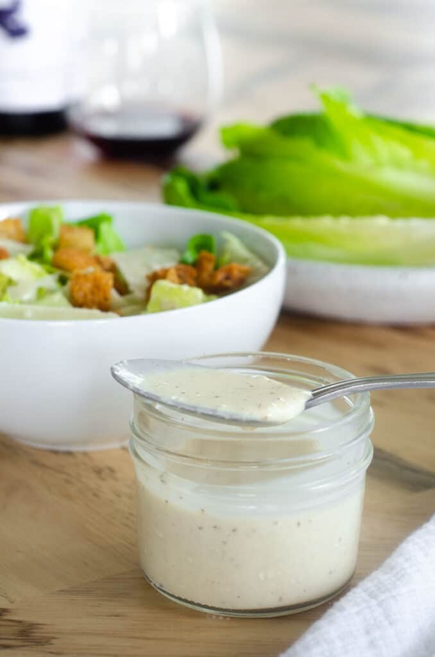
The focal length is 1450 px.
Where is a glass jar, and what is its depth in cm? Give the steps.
Position in the image: (252, 496)
Edge pixels: (158, 589), (366, 394)
Apparent span = sqrt((366 - 158)**2 + (589 - 394)**2) = 285 px
Physical span ~ 8.6 cm
Depth = focal length * physical span / apparent span = 1450 * 8.6 / 285 = 43.8 cm
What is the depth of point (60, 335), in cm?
49.5
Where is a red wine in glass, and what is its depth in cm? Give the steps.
Position in the image: (136, 132)
Edge pixels: (72, 126), (193, 133)
Apparent span = sqrt((193 - 72)**2 + (133 - 126)**2) = 121 px
Physical span ~ 7.7 cm
Depth = focal length * physical span / apparent span = 1450 * 7.7 / 121 = 92.3 cm
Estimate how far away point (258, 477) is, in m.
0.428
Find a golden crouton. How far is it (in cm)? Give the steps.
Position in the image: (173, 276)
Edge pixels: (147, 280), (196, 273)
Apparent span = sqrt((196 - 147)**2 + (280 - 273)**2) = 49 px
Physical span ~ 1.9 cm
Depth = focal length * physical span / apparent span = 1450 * 1.9 / 49 = 56.2 cm
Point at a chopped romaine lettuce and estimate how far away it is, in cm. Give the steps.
Position in the image: (174, 296)
Edge pixels: (150, 298), (215, 296)
Apparent span = sqrt((215 - 150)**2 + (298 - 296)**2) = 65 px
Physical span ~ 2.4 cm
Depth = focal length * physical span / apparent span = 1450 * 2.4 / 65 = 53.5 cm
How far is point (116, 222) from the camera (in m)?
0.633
